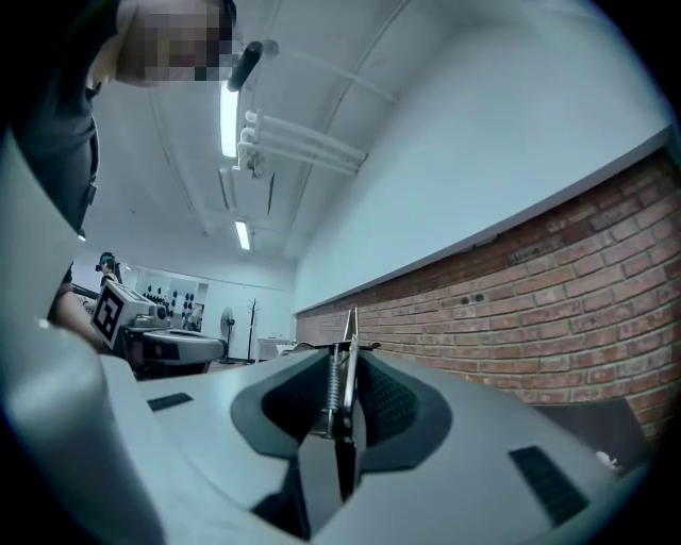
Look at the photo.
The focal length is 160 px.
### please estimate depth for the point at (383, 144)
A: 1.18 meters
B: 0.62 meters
A

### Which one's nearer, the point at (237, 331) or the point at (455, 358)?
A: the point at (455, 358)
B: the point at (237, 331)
A

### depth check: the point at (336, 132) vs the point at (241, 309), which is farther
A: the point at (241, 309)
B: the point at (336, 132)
A

